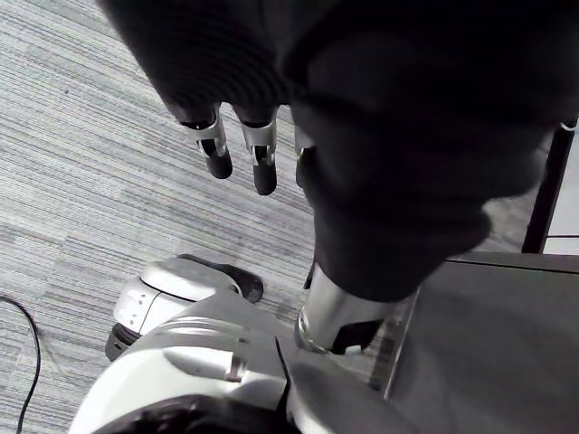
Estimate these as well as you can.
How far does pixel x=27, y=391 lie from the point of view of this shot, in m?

0.516 metres.

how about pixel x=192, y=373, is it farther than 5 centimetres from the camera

Yes.

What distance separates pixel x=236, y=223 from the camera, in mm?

584 millimetres.

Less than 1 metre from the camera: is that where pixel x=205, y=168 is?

Yes.

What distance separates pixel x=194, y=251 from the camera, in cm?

56.8 centimetres.

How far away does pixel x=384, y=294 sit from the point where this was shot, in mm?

73 millimetres.

